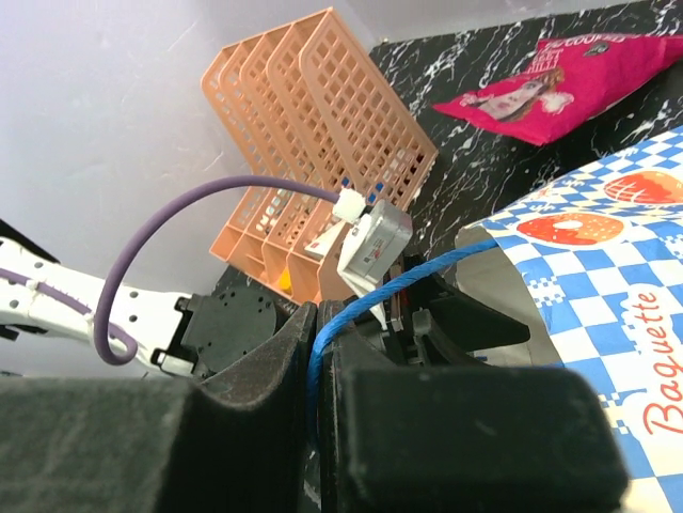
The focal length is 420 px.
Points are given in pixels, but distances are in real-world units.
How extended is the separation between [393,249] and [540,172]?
366 millimetres

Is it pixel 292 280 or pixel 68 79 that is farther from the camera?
pixel 68 79

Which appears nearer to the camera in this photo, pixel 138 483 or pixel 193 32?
pixel 138 483

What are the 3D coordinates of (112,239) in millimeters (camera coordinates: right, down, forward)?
(-440, -39, 798)

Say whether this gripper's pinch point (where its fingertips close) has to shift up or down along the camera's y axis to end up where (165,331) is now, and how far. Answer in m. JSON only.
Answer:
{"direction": "down", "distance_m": 0.039}

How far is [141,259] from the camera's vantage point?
83.9cm

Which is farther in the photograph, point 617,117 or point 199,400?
point 617,117

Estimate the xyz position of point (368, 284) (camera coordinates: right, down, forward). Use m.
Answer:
(0.017, 0.015, 0.264)

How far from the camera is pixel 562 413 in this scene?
0.032 m

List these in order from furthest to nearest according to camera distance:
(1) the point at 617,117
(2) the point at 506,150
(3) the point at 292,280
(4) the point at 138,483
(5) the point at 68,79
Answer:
(5) the point at 68,79 > (3) the point at 292,280 > (2) the point at 506,150 > (1) the point at 617,117 > (4) the point at 138,483

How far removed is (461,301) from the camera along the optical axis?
12.75 inches

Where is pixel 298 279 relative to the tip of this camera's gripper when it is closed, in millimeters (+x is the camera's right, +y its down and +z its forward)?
(-59, 12, 491)

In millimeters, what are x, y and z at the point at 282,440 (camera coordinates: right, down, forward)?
(-10, 31, 73)

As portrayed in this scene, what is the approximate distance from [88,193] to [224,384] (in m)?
0.819

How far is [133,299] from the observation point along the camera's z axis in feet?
1.110

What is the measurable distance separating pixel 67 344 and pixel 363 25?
93.9cm

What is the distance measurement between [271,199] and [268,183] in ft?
1.571

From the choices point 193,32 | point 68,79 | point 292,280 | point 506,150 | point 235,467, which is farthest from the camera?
point 193,32

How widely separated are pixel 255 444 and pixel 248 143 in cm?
79.4

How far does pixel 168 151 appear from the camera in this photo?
812mm

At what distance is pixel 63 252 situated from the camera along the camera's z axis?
755mm

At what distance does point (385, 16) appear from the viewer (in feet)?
3.013

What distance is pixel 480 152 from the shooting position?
609 mm

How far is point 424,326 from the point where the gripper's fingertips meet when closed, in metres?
0.100

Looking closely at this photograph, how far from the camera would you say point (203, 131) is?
839mm

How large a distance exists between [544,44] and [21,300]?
704 mm

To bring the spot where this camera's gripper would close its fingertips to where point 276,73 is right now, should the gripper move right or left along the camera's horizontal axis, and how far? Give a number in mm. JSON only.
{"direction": "left", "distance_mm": 78}
